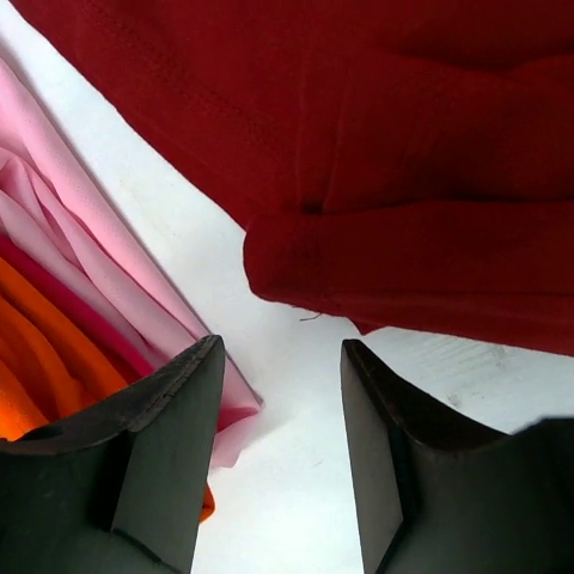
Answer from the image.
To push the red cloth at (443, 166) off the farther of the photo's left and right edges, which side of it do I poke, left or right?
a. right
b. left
a
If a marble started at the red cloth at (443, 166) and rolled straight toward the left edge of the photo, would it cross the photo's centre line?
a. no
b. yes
b
